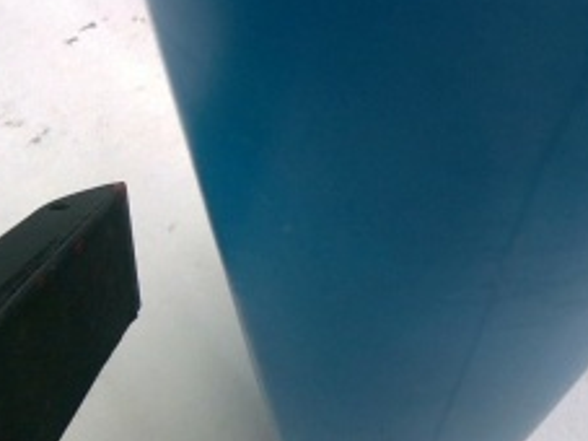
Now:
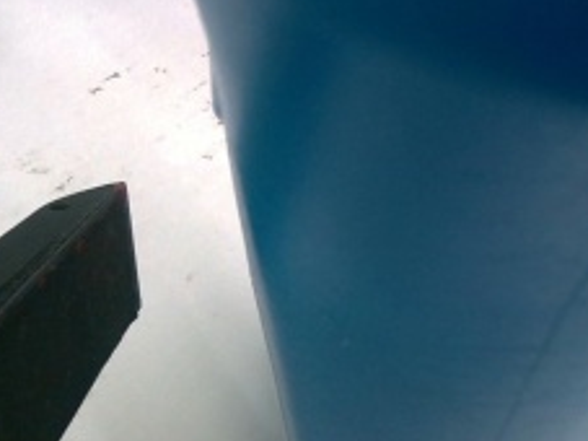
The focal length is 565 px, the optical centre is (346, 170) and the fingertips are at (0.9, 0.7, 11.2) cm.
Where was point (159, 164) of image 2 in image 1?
[138, 114]
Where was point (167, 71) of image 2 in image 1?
[145, 20]
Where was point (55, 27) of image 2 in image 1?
out of view
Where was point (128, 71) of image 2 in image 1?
[104, 21]
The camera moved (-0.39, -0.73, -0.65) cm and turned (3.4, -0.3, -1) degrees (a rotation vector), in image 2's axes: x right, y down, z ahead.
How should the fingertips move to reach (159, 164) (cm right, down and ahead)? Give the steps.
Same point in image 1: (138, 114)
Lens distortion: small
Without the rotation = (138, 114) rotated by (-3.4, 0.3, 1) degrees = (143, 144)
Disparity in y = 144 − 164 = -20 px
Pixels from centre = 144 − 170 = -26 px
Depth = (focal length × move down − pixels from centre × move ahead) ÷ disparity = (565 × (-0.73) − (-26) × (-0.65)) ÷ (-20) = (-412.45 − 16.9) ÷ (-20) = -429.35 ÷ (-20) = 21.5 cm
Right of the camera = (x − centre x) × depth ÷ focal length = (159 − 346) × 21.5 ÷ 565 = -7.1 cm
Down from the camera = (y − centre y) × depth ÷ focal length = (164 − 170) × 21.5 ÷ 565 = -0.2 cm
From the fingertips = (right, down, depth) − fingertips = (-7.1, -0.2, 21.5) − (0.9, 0.7, 11.2) = (-8.0, -0.9, 10.3) cm
Between the fingers? no
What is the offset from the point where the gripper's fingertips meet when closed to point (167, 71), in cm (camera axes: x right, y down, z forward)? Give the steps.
Same point in image 1: (145, 20)
Lens distortion: small
Without the rotation = (145, 20) rotated by (-3.4, 0.3, 1) degrees = (153, 52)
Disparity in y = 52 − 71 = -19 px
Pixels from centre = 52 − 170 = -118 px
Depth = (focal length × move down − pixels from centre × move ahead) ÷ disparity = (565 × (-0.73) − (-118) × (-0.65)) ÷ (-19) = (-412.45 − 76.7) ÷ (-19) = -489.15 ÷ (-19) = 25.7 cm
Right of the camera = (x − centre x) × depth ÷ focal length = (167 − 346) × 25.7 ÷ 565 = -8.1 cm
Down from the camera = (y − centre y) × depth ÷ focal length = (71 − 170) × 25.7 ÷ 565 = -4.5 cm
From the fingertips = (right, down, depth) − fingertips = (-8.1, -4.5, 25.7) − (0.9, 0.7, 11.2) = (-9.0, -5.2, 14.5) cm
Between the fingers? no
